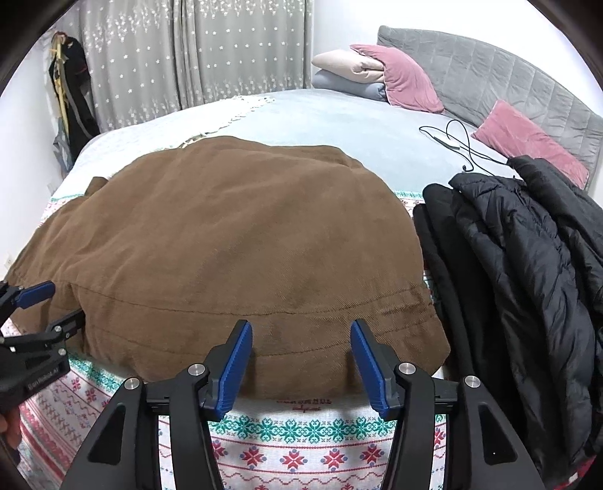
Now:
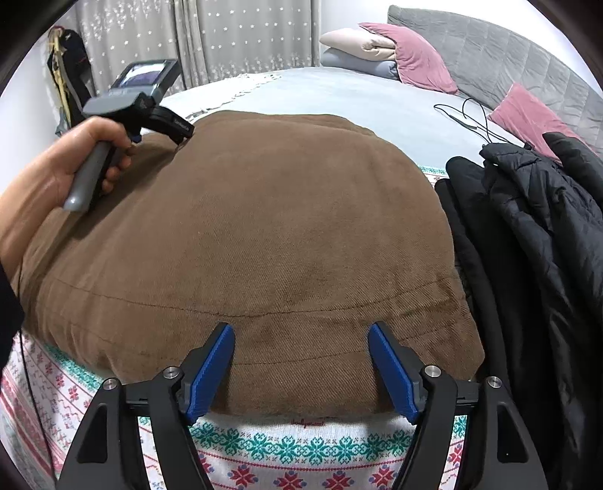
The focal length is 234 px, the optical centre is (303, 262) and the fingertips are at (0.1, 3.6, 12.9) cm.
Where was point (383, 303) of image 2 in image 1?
[367, 305]
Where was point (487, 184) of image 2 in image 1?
[454, 209]
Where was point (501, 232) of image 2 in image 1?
[466, 249]
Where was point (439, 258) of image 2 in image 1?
[411, 271]
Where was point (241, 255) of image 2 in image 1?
[251, 269]
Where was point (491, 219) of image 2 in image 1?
[458, 239]
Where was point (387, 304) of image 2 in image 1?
[371, 305]
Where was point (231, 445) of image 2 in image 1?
[243, 430]
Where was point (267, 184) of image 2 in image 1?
[271, 211]
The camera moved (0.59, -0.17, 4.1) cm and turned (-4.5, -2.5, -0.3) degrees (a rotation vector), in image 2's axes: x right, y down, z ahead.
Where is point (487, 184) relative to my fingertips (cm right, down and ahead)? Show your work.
Match in image 1: (454, 209)
Lens distortion: too large to triangulate
Depth ≈ 14.7 cm
Right of the camera ≈ 16.0 cm
Down from the camera ≈ -6.8 cm
Offset = (right, down, depth) - fingertips = (16.0, -6.8, 14.7) - (0.1, 3.6, 12.9) = (15.9, -10.4, 1.8) cm
Between the fingers? no
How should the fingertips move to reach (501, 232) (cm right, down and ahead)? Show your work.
Match in image 1: (466, 249)
Lens distortion: too large to triangulate
Depth ≈ 14.0 cm
Right of the camera ≈ 16.4 cm
Down from the camera ≈ -2.5 cm
Offset = (right, down, depth) - fingertips = (16.4, -2.5, 14.0) - (0.1, 3.6, 12.9) = (16.3, -6.1, 1.1) cm
Between the fingers? no
